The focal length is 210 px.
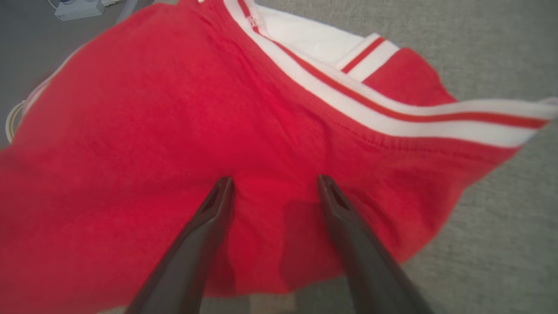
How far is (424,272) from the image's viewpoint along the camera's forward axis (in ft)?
0.249

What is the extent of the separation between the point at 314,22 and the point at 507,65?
0.092m

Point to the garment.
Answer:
[152,121]

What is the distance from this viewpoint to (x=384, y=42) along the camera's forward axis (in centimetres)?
10.1

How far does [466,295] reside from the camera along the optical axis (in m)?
0.072

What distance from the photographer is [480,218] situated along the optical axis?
0.077 m

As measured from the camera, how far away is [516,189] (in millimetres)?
78

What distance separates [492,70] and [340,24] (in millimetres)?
73

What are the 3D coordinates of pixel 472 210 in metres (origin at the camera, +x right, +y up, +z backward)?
(0.073, -0.017, -0.078)

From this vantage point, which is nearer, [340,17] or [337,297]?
[337,297]

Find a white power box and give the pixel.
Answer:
(78, 7)

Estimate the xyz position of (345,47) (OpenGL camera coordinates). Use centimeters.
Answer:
(3.2, 5.8, -10.4)

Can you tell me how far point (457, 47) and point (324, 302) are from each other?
0.127 m

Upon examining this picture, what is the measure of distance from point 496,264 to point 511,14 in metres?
0.123

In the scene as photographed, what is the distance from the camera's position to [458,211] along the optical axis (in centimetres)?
7.3

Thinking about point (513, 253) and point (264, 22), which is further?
point (264, 22)

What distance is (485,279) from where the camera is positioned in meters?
0.072

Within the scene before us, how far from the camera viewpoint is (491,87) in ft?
0.292
